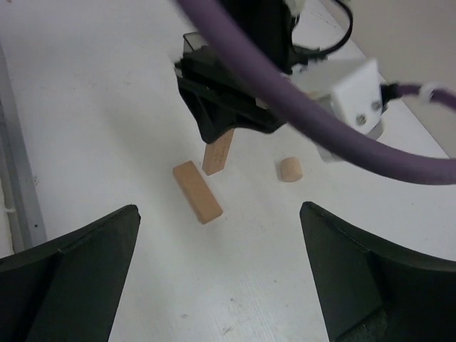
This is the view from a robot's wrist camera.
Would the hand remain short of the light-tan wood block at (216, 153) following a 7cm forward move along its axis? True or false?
true

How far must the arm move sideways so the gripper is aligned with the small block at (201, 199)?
left: 3.1cm

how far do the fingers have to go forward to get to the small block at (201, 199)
about 13.7cm

